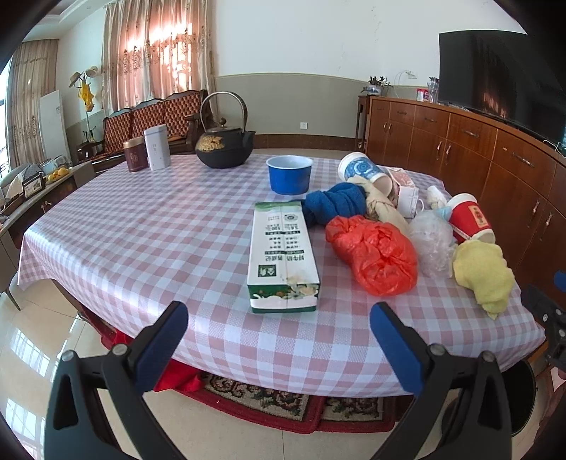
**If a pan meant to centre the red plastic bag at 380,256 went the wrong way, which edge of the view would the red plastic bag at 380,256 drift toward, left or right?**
right

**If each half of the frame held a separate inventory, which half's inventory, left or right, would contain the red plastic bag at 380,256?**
right

